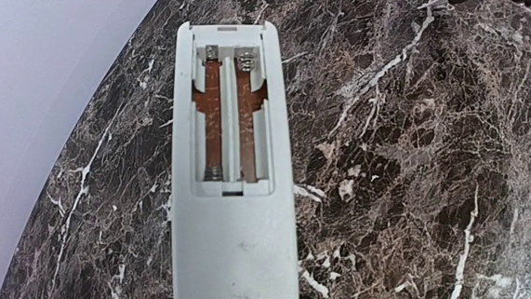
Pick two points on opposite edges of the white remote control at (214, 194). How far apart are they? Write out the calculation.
True size ≈ 3.5 cm
Endpoints: (171, 196), (293, 192)
Apparent size = √((293 − 171)² + (196 − 192)²) = 122 px
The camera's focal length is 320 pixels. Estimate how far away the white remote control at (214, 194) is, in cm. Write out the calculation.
Depth = focal length × true size / apparent size = 320 × 3.5 / 122 = 9.2 cm
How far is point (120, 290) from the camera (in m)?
0.29
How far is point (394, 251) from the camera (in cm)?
19.1
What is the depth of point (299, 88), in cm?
27.4
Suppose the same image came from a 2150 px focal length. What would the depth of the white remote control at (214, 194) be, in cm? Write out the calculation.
Depth = focal length × true size / apparent size = 2150 × 3.5 / 122 = 61.7 cm
